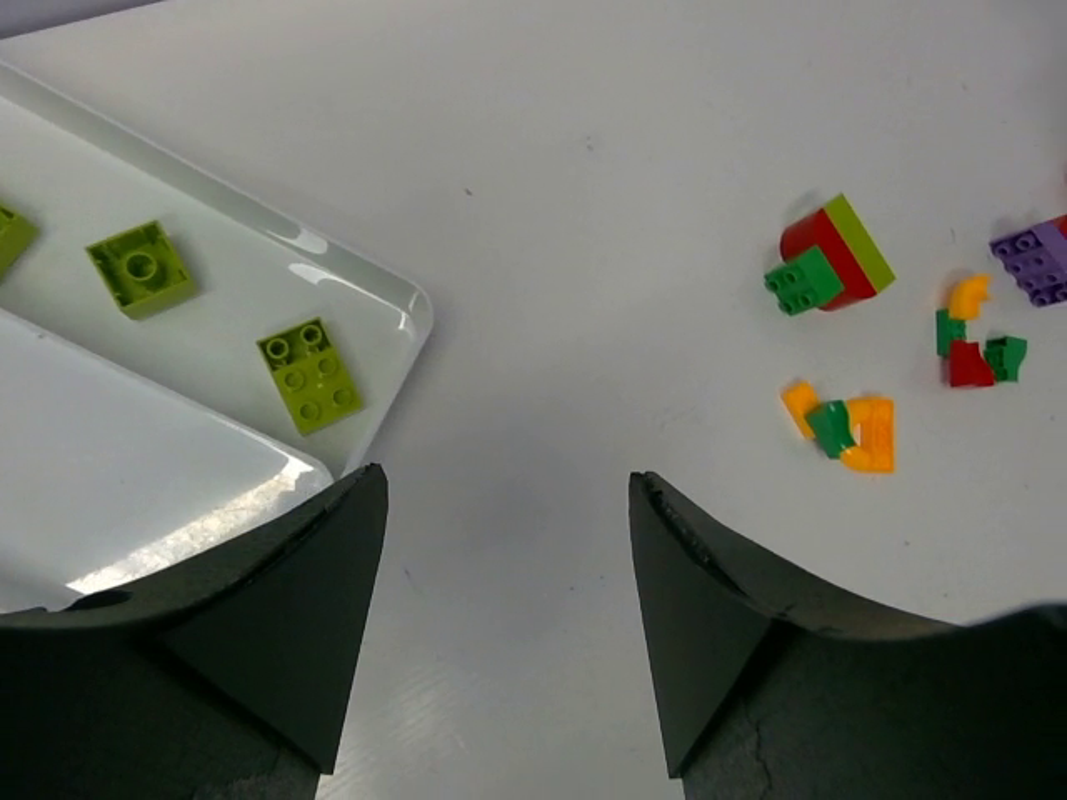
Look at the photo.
Operator: Could you tell me whether the square green lego at column 317, row 387 would fit into a gap 0.02 m wide?
Robot: No
Operator: How big is the square green lego at column 317, row 387 along its longest side?
Robot: Approximately 0.049 m
Operator: Give me the depth of the white tray at column 87, row 179.
Robot: Approximately 0.302 m
